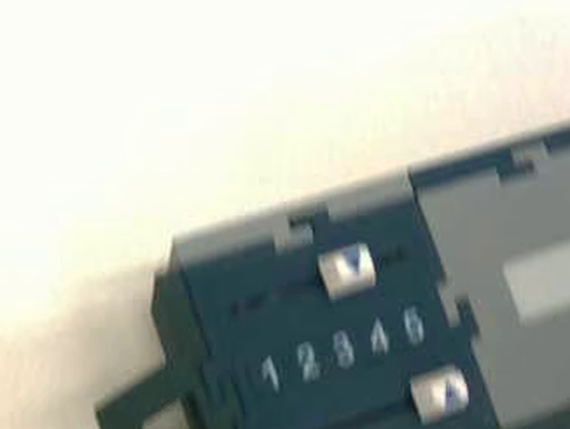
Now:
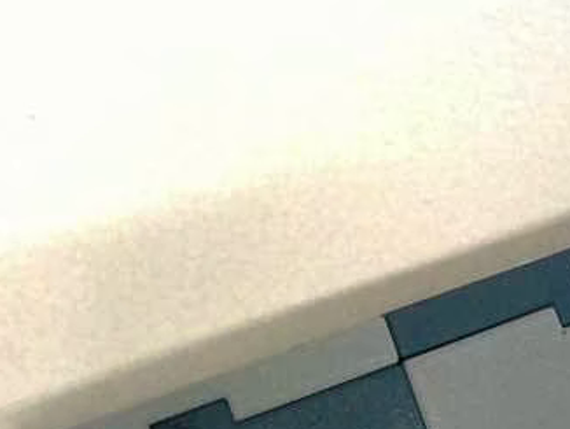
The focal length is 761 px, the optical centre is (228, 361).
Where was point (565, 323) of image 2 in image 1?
[502, 180]
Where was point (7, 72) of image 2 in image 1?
[170, 57]
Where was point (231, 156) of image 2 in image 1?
[306, 112]
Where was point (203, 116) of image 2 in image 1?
[289, 87]
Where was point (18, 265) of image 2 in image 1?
[177, 173]
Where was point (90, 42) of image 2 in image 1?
[220, 41]
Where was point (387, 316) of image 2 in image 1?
[408, 171]
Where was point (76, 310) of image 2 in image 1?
[212, 202]
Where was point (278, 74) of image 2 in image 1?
[335, 62]
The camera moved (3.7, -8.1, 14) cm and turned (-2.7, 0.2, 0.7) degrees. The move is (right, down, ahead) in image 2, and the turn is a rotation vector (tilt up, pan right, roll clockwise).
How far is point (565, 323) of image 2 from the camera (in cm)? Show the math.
Match in image 1: (502, 180)
Lens distortion: small
Without the rotation = (502, 180) rotated by (2.7, -0.2, -0.7) degrees = (500, 139)
Parallax in y = 139 - 323 = -184 px
Pixels from centre = 139 - 361 = -222 px
Depth = (focal length × move down - pixels from centre × move ahead) / parallax = (761 × (-8.1) - (-222) × 14) / (-184) = (-6164.1 - (-3108)) / (-184) = -3056.1 / (-184) = 16.6 cm
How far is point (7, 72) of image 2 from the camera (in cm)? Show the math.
Match in image 1: (170, 57)
Lens distortion: small
Without the rotation = (170, 57) rotated by (2.7, -0.2, -0.7) degrees = (162, 15)
Parallax in x = 162 - 7 = 155 px
Pixels from centre = 162 - 228 = -66 px
Depth = (focal length × move right - pixels from centre × move ahead) / parallax = (761 × 3.7 - (-66) × 14) / 155 = (2815.7 - (-924)) / 155 = 3739.7 / 155 = 24.1 cm
